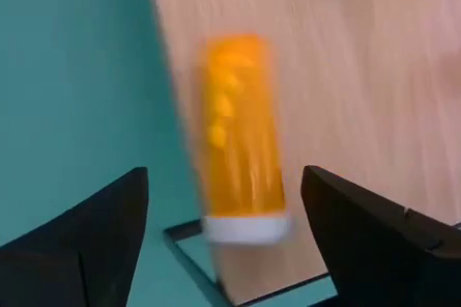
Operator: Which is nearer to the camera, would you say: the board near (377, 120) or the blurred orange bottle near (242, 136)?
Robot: The blurred orange bottle
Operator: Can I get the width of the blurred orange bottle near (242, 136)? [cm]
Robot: 2.6cm
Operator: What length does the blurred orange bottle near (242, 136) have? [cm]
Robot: 7.1cm
